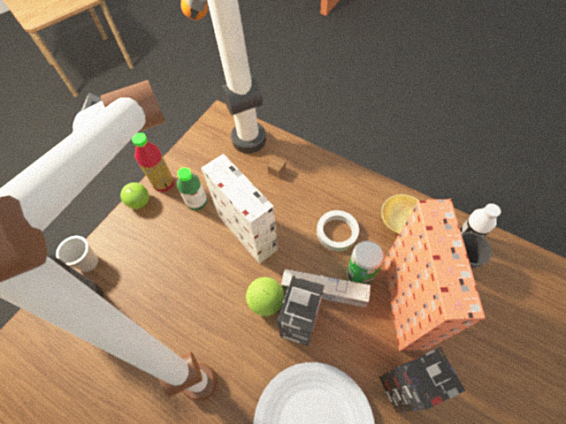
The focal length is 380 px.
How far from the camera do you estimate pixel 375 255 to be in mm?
792

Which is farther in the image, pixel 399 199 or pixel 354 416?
pixel 399 199

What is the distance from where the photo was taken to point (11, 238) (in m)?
0.239

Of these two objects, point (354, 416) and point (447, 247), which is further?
point (354, 416)

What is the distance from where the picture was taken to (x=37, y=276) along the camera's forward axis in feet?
0.918

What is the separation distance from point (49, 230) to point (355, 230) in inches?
63.51

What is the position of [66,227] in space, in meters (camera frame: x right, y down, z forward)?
(-1.065, 0.076, 1.857)

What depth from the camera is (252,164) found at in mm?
1066

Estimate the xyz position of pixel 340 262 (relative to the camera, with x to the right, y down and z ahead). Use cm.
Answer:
(14.1, 12.4, 91.6)

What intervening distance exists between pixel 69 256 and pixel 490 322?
3.228 ft

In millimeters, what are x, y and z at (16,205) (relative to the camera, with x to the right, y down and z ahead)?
(-186, -5, 263)

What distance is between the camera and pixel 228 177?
0.782m

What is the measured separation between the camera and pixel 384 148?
2041 mm

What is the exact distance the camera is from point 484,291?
2.861ft

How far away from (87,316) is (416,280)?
1.780 ft

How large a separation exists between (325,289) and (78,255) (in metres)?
0.609

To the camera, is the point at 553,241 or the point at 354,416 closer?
the point at 354,416

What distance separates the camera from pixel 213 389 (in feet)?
2.520

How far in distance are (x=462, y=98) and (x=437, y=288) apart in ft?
6.453

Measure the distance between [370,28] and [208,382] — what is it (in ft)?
8.159

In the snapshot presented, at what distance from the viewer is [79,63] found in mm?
2444

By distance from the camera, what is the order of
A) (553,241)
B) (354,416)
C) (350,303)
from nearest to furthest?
(354,416) < (350,303) < (553,241)

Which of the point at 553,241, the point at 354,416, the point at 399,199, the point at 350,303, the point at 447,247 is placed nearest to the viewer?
the point at 447,247
